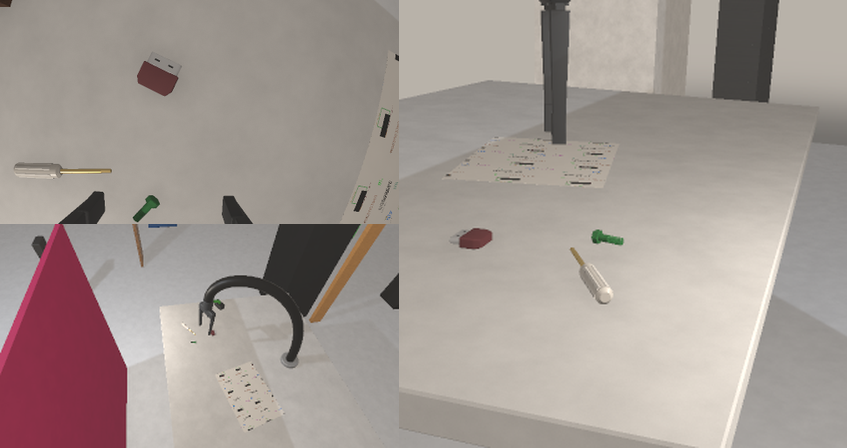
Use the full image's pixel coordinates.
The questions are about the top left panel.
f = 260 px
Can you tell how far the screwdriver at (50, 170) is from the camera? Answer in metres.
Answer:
~0.228 metres
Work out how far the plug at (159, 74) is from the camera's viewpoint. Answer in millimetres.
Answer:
~228 millimetres
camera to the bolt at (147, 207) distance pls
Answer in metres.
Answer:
~0.239 metres
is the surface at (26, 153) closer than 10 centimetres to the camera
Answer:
No
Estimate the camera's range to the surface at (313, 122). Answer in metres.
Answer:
~0.248 metres
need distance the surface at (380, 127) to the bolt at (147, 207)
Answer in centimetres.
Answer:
~27.0 centimetres
